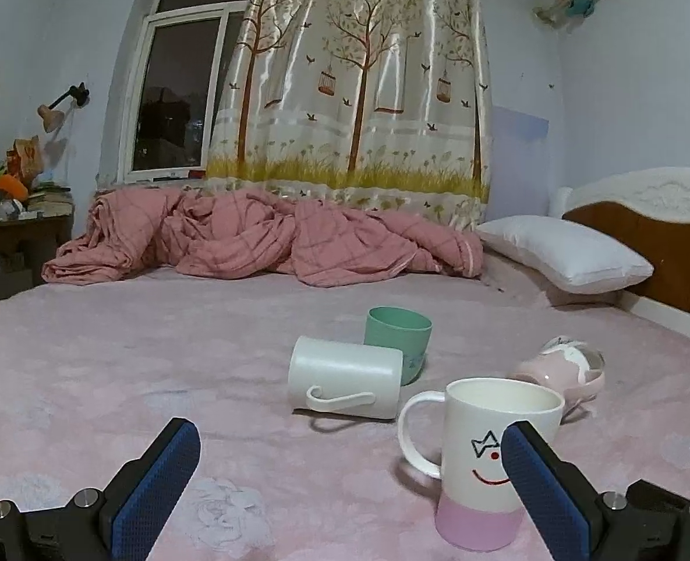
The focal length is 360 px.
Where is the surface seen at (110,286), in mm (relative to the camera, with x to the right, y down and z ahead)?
(-655, 0, 850)

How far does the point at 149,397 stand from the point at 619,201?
1.551m

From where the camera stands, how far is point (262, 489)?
0.226 meters

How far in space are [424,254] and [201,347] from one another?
3.148 ft

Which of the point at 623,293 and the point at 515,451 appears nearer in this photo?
the point at 515,451

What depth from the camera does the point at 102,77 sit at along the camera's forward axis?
4.192ft

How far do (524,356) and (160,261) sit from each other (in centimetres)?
114.8

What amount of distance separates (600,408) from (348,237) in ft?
3.212

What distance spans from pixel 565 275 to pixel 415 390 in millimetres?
685

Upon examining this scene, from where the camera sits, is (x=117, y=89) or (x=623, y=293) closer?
(x=623, y=293)

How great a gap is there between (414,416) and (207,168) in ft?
4.451

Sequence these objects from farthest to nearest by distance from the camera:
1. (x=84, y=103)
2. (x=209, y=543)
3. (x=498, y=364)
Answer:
1. (x=84, y=103)
2. (x=498, y=364)
3. (x=209, y=543)

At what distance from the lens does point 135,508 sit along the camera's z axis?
2.27 inches

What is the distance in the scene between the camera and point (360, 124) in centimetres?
142.4

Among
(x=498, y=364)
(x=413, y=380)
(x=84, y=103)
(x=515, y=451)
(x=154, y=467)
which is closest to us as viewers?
(x=154, y=467)

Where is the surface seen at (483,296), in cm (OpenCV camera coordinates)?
(42.7, 4.2, 104.8)

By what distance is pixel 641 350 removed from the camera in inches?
23.11

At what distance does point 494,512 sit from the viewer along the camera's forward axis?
16.9 cm

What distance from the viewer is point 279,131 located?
1.345m

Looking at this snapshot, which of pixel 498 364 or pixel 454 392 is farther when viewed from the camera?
pixel 498 364

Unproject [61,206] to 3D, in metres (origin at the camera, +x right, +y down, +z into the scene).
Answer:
(-1.320, -0.388, 1.263)

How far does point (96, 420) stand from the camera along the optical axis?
0.917 feet

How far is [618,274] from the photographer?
868 mm
